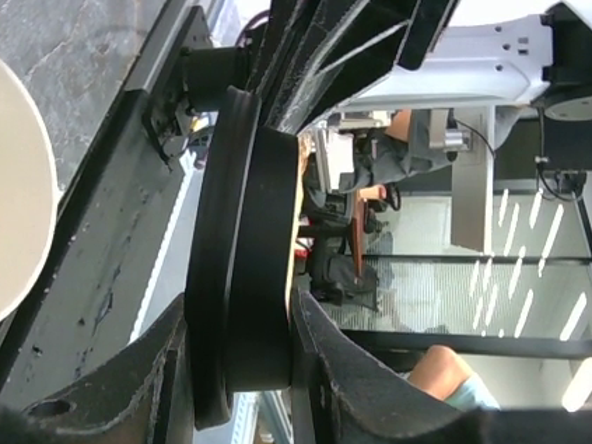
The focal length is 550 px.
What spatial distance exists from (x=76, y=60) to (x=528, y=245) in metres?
4.47

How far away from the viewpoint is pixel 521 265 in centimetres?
438.2

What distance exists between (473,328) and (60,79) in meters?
4.40

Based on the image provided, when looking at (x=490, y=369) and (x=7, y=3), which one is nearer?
(x=7, y=3)

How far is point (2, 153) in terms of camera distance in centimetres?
19.0

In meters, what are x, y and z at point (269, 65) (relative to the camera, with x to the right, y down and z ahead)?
(-0.009, -0.049, 0.173)

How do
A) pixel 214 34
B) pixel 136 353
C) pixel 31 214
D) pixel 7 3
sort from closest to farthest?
1. pixel 136 353
2. pixel 31 214
3. pixel 7 3
4. pixel 214 34

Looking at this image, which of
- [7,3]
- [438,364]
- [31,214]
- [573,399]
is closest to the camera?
[31,214]

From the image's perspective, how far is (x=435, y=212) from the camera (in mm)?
4501

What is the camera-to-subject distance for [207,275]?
0.405 ft

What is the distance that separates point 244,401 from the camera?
2.575 ft

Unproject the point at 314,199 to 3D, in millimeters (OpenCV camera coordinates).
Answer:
(59, -76, 1888)

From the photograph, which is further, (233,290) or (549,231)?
(549,231)

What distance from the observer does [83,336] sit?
1.225ft

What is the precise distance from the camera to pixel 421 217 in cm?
449.9

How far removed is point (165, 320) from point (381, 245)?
4.43 m

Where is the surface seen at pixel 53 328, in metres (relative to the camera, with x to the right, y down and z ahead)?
(-0.157, 0.069, 0.342)

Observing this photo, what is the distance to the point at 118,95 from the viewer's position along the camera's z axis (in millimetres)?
433

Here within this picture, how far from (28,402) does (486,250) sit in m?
0.99

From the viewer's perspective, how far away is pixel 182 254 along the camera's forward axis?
0.56m

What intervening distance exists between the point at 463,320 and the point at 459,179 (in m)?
3.43

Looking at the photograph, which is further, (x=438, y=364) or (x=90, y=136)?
(x=438, y=364)

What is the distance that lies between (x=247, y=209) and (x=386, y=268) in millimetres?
4414
